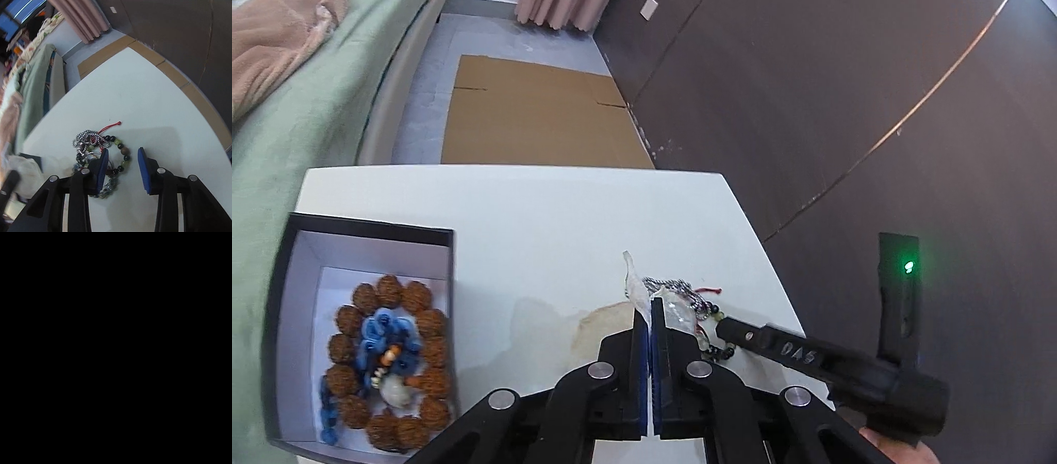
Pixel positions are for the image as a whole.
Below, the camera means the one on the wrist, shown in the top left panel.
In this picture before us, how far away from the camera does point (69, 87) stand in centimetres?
105.4

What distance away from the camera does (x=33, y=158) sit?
18.3cm

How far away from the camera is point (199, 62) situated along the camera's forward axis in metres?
0.384

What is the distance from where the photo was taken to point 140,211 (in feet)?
0.308

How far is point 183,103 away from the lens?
11.7cm

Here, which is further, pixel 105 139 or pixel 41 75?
pixel 41 75

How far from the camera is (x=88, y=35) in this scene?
1.133 meters

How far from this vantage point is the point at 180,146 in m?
0.104

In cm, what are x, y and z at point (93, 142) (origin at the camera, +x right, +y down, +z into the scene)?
(-3.3, 3.8, 15.1)

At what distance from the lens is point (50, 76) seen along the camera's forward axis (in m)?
0.774

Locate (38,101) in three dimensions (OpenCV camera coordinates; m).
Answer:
(-0.426, -0.083, 0.492)

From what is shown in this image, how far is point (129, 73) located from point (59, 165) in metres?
0.207

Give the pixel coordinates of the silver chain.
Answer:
[90,136]

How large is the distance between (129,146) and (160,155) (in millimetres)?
40

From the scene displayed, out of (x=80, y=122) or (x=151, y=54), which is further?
(x=151, y=54)

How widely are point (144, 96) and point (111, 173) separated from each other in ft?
0.362

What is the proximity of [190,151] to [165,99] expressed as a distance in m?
0.071

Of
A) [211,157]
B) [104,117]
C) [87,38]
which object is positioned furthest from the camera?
[87,38]
